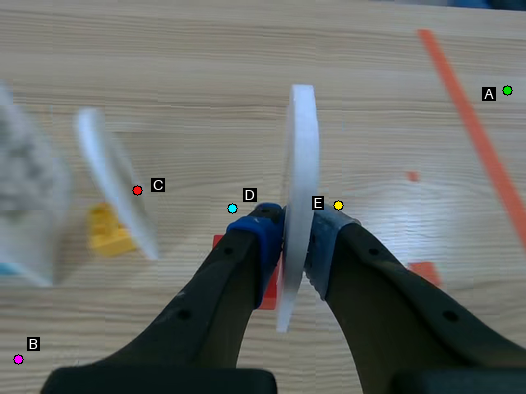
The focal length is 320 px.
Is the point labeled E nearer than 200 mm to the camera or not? no
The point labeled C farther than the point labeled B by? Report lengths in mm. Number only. 64
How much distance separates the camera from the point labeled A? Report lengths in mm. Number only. 362
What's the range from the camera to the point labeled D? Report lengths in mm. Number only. 253
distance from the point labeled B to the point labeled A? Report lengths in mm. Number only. 505
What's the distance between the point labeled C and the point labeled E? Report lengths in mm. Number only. 161
